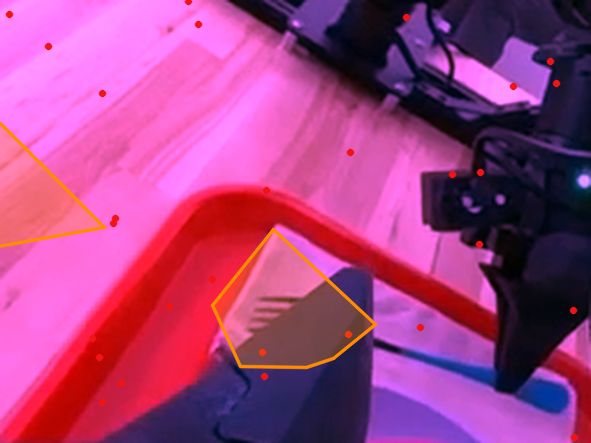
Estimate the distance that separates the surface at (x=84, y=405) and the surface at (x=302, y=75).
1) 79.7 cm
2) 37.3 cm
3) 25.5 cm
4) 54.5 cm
2) 37.3 cm

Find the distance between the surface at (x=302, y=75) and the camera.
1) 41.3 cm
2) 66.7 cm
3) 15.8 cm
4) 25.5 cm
2) 66.7 cm

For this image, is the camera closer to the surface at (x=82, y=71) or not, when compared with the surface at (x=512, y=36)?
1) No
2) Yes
2) Yes

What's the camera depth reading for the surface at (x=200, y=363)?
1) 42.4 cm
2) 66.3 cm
1) 42.4 cm

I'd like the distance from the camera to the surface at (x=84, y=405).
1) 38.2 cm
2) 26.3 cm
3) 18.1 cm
1) 38.2 cm

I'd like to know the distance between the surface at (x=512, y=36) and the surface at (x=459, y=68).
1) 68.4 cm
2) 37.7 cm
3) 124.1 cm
3) 124.1 cm

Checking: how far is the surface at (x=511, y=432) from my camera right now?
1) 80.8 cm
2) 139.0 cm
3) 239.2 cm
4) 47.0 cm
4) 47.0 cm

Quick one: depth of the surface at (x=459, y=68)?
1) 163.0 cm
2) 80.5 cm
2) 80.5 cm

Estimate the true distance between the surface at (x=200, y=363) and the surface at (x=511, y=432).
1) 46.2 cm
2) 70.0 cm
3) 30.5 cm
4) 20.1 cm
4) 20.1 cm

